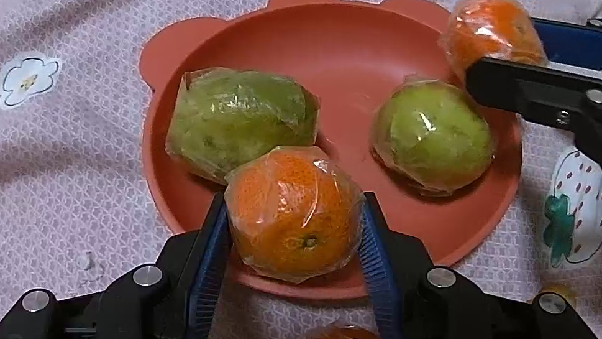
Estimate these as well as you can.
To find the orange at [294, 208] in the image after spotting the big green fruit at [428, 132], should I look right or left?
Left
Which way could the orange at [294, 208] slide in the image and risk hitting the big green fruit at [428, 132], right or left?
Right
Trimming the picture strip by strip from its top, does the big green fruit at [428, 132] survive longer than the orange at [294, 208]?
No
